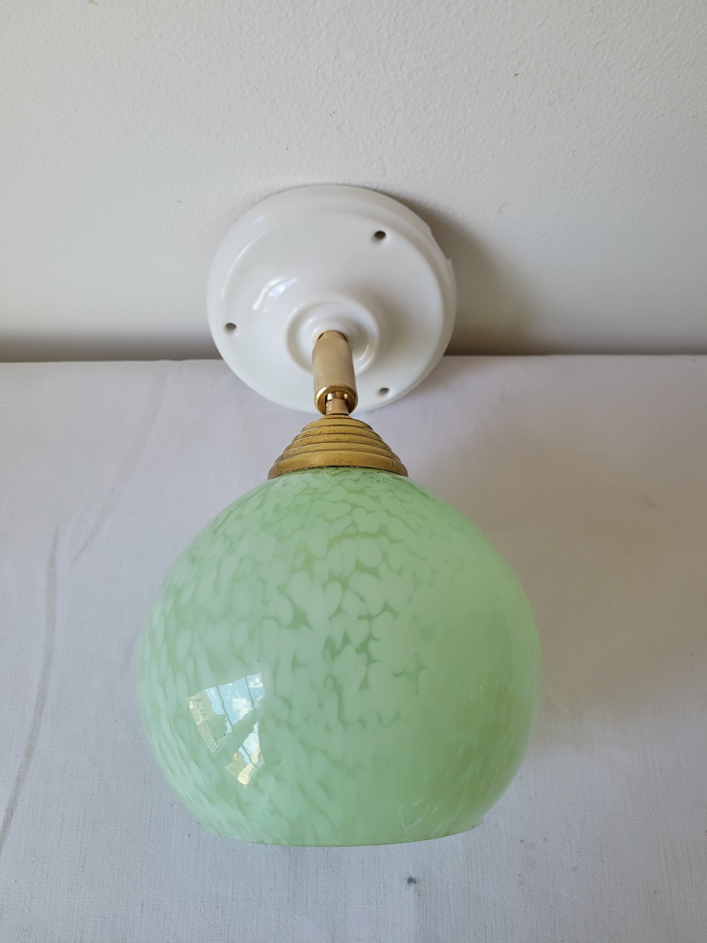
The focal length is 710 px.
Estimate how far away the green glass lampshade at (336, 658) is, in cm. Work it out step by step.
Endpoints: (336, 416), (336, 847)
Physical size ≈ 17.1 cm
Apparent size = 847 − 416 = 431 px
Depth = focal length × physical size / apparent size = 710 × 17.1 / 431 = 28.2 cm
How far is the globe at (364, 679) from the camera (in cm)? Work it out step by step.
Endpoints: (140, 656), (539, 656)
Physical size ≈ 15.9 cm
Apparent size = 539 − 140 = 399 px
Depth = focal length × physical size / apparent size = 710 × 15.9 / 399 = 28.3 cm
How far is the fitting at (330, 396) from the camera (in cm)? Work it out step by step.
Endpoints: (335, 330), (335, 467)
Physical size ≈ 5.9 cm
Apparent size = 467 − 330 = 137 px
Depth = focal length × physical size / apparent size = 710 × 5.9 / 137 = 30.6 cm
